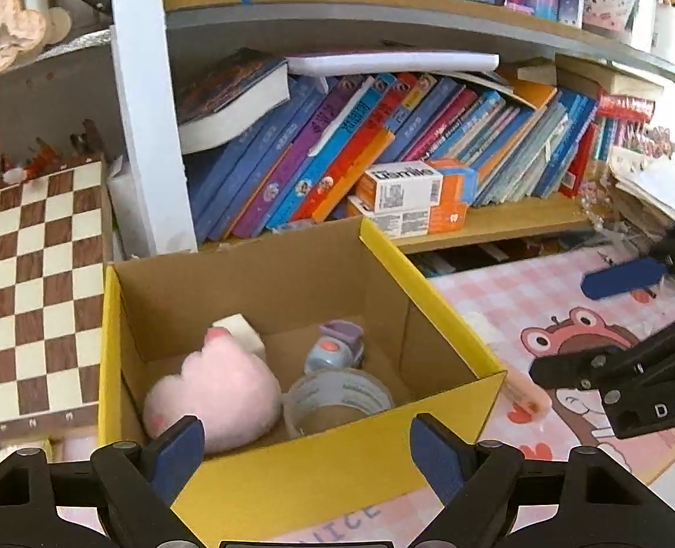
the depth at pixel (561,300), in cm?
Approximately 51.3 centimetres.

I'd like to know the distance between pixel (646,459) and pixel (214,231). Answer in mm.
Looks like 528 millimetres.

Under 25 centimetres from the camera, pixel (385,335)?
no

